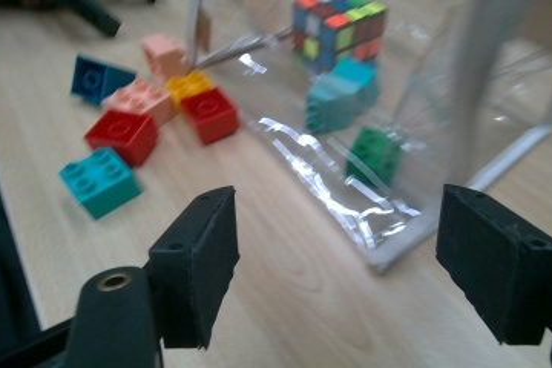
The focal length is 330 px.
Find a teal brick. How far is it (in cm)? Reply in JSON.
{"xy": [100, 183], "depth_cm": 19.5}
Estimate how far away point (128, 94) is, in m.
0.240
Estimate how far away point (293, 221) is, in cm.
20.5
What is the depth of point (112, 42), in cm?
33.0
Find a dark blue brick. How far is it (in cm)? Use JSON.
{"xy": [100, 77], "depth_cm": 25.7}
